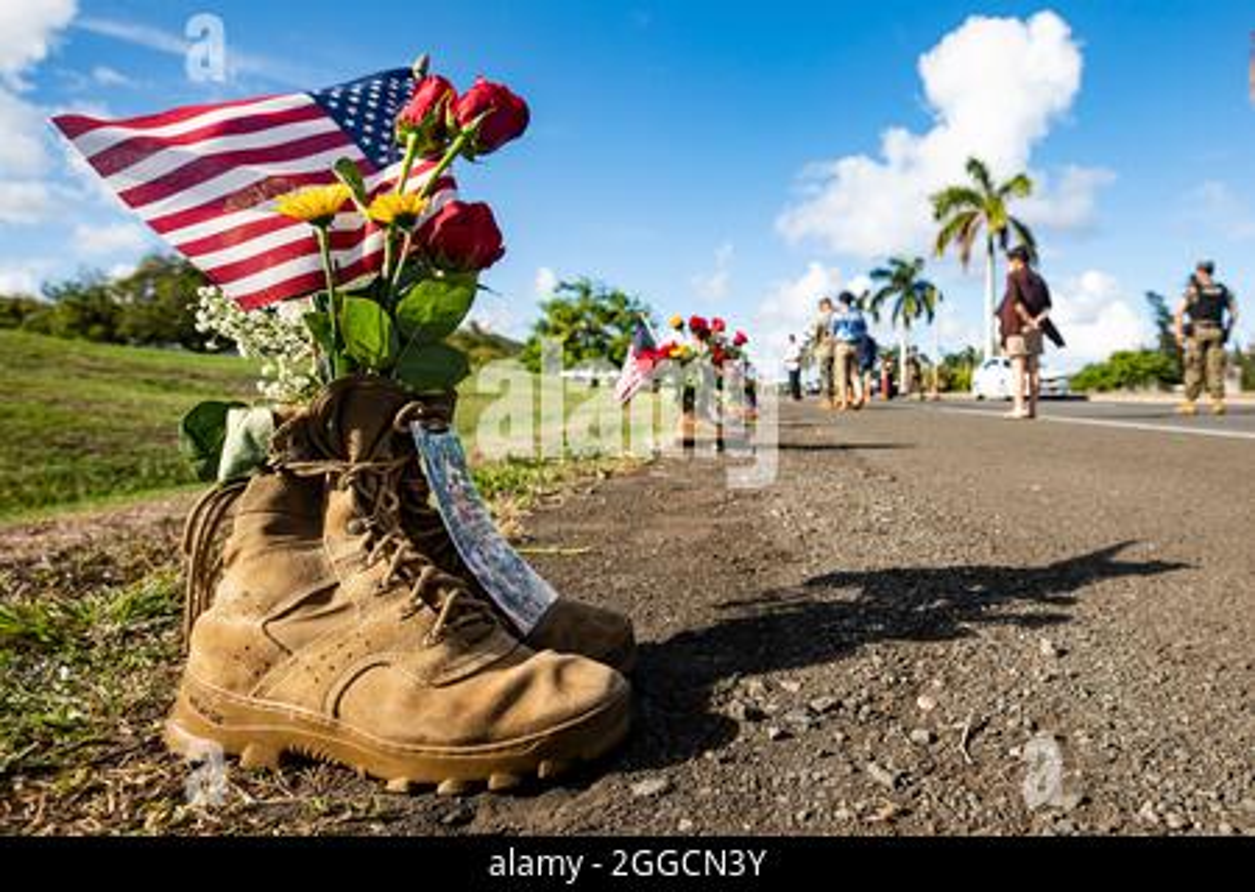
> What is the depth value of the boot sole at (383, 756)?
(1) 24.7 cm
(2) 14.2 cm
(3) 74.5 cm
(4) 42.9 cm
(3) 74.5 cm
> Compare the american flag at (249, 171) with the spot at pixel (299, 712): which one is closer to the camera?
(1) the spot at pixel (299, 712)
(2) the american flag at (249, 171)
(1) the spot at pixel (299, 712)
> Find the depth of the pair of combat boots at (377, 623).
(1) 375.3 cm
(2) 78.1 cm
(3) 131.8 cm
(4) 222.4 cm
(2) 78.1 cm
